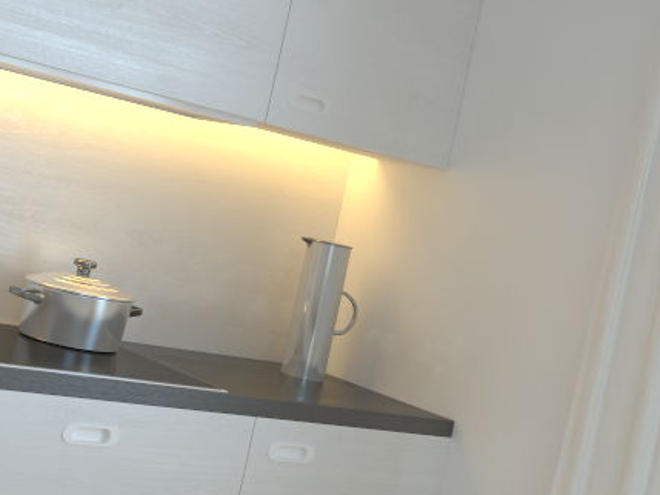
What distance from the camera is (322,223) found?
150 inches

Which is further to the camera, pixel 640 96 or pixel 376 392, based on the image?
pixel 376 392

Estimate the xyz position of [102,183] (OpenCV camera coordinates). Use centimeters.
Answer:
(-57, -16, 337)

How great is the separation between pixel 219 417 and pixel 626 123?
113cm

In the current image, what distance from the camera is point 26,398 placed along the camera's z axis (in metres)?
2.67

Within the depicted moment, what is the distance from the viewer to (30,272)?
3.28 metres

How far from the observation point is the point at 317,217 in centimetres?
381

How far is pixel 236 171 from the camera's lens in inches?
142

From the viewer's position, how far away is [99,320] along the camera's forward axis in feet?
10.1

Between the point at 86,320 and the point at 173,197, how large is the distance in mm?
535

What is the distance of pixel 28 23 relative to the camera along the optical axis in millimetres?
2758

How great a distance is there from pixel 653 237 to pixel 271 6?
99 centimetres

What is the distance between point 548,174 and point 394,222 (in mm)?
532

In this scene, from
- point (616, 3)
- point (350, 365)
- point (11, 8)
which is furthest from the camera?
point (350, 365)

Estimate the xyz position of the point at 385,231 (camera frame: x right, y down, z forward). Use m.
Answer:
(0.15, -0.05, 3.70)

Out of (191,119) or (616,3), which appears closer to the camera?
(616,3)

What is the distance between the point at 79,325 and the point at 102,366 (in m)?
0.19

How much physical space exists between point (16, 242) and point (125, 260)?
1.02 feet

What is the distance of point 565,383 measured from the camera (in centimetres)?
317

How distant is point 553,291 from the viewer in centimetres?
323

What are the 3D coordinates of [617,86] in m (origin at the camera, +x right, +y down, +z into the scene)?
(0.66, -0.37, 3.16)

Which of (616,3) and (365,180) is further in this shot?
(365,180)

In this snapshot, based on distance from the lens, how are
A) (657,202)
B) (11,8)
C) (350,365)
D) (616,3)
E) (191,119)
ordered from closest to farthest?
(11,8)
(657,202)
(616,3)
(191,119)
(350,365)
